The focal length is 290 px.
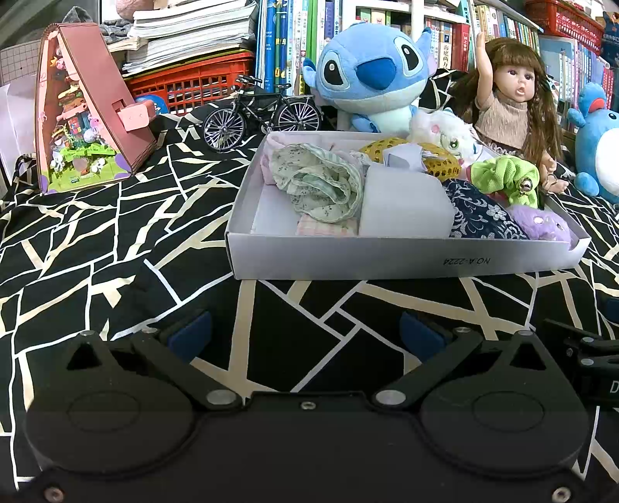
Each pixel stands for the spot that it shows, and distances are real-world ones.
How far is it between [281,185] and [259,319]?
0.113m

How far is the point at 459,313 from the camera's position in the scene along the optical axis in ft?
0.500

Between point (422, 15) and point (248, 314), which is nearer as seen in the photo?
point (248, 314)

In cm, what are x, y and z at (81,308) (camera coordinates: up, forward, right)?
(-4.3, 14.5, -15.0)

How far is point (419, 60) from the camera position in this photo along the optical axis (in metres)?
0.280

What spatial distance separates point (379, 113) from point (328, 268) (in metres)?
0.253

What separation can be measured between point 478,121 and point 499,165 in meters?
0.217

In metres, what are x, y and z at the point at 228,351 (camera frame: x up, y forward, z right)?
(-0.054, 0.135, -0.040)

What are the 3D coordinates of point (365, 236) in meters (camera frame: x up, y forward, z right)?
(0.004, 0.153, 0.031)

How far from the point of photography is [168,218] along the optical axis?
0.227 m

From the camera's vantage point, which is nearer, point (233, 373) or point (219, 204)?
point (233, 373)

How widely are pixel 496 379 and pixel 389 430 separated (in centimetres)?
3.3

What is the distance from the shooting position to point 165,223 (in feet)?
0.727

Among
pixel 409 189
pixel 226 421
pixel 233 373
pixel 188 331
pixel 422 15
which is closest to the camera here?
pixel 226 421

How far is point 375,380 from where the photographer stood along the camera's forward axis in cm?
12.3

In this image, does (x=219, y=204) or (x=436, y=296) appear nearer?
(x=436, y=296)

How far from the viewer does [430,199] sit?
0.168 m

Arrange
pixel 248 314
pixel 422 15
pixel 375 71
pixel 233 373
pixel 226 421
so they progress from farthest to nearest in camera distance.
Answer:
pixel 422 15
pixel 375 71
pixel 248 314
pixel 233 373
pixel 226 421

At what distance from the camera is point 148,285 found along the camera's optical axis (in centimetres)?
16.6

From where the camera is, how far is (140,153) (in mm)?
336

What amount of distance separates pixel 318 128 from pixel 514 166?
0.920ft

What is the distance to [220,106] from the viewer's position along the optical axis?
34.9 cm

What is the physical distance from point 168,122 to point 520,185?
1.491 feet
